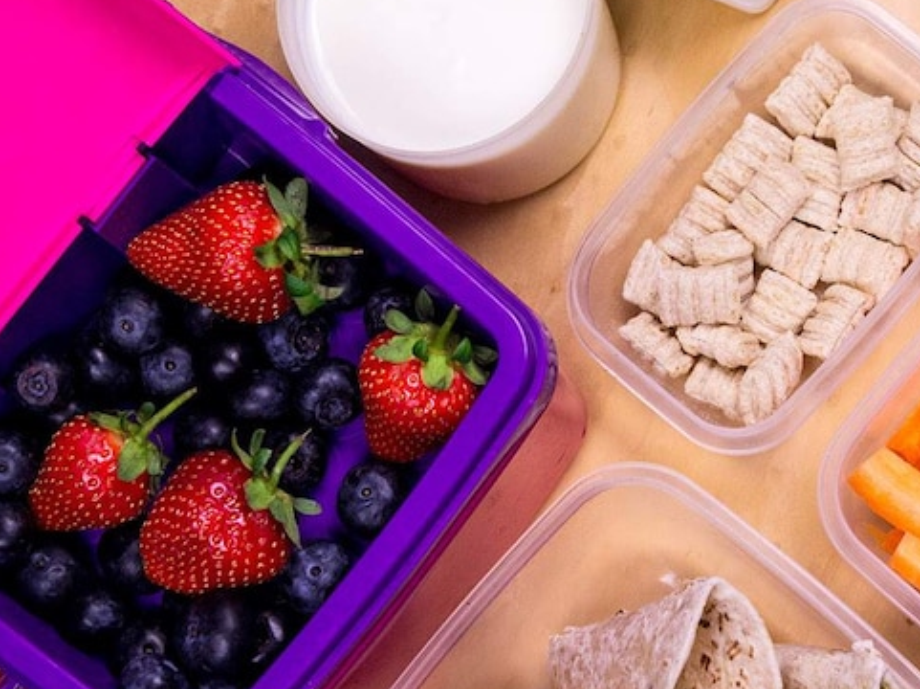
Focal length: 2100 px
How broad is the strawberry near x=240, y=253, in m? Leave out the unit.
0.035
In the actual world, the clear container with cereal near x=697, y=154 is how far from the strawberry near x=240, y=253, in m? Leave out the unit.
0.139
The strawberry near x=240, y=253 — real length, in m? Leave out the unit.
0.056
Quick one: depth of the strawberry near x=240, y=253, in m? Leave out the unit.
0.515
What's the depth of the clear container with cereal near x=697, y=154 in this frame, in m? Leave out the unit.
0.585
